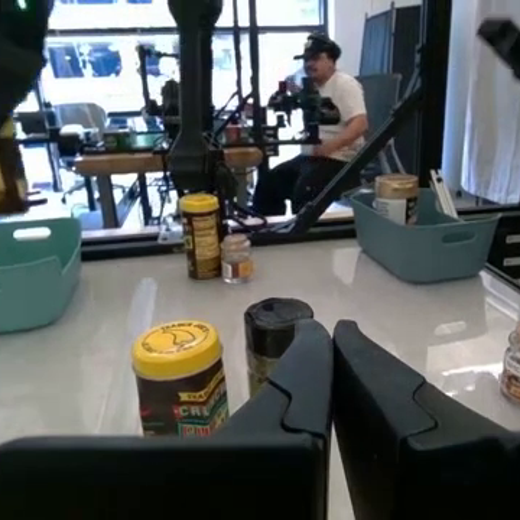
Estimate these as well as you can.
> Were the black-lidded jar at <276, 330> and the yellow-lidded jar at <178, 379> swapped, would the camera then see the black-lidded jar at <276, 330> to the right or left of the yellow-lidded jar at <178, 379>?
left
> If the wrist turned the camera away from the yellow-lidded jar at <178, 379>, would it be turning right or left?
right
